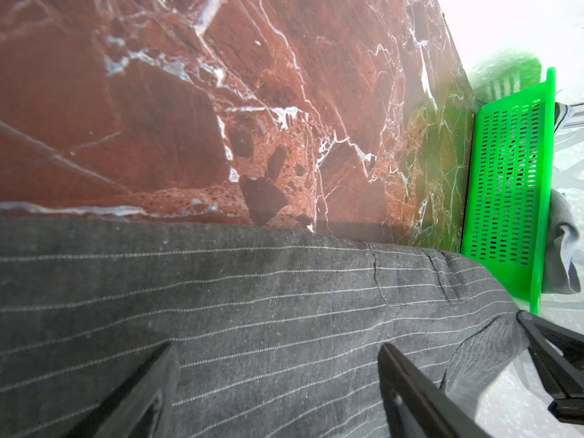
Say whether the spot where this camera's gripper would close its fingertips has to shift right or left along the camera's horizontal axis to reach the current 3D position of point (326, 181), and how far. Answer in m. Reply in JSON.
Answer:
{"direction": "right", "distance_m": 0.029}

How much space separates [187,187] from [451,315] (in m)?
0.253

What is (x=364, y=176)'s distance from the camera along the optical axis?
0.659 feet

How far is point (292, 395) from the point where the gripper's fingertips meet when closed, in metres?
0.047

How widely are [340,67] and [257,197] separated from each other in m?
0.111

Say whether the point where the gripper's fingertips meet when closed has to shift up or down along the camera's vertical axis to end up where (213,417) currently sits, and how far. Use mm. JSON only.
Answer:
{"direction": "down", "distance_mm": 25}

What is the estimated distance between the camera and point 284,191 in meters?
0.138

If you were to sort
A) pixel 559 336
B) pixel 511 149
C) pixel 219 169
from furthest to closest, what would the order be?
pixel 511 149 → pixel 559 336 → pixel 219 169

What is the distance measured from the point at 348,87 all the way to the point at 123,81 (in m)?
0.145

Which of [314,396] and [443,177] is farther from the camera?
[443,177]

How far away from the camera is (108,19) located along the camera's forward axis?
3.01 inches

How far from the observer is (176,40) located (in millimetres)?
92

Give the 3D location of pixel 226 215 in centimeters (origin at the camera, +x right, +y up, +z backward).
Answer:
(-3.1, 0.1, -11.1)

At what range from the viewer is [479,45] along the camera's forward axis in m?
0.417

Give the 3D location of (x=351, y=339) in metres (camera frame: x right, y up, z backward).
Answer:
(0.038, -0.072, -0.160)

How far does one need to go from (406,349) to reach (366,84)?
195 mm

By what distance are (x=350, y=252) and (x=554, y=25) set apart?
0.486 metres

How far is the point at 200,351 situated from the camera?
9.5 centimetres

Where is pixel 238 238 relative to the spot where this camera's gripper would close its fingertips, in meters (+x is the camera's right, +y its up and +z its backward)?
(-0.016, 0.043, -0.013)

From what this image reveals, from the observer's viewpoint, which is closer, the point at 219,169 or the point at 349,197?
the point at 219,169

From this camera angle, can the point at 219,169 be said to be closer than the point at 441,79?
Yes

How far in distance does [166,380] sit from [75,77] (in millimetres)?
98

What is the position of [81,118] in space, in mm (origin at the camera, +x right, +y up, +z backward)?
(-66, 30, -72)

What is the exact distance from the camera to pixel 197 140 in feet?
0.328

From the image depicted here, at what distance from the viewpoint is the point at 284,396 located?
0.404 ft

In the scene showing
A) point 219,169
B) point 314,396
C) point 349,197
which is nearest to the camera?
point 219,169

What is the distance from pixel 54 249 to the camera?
0.064 m
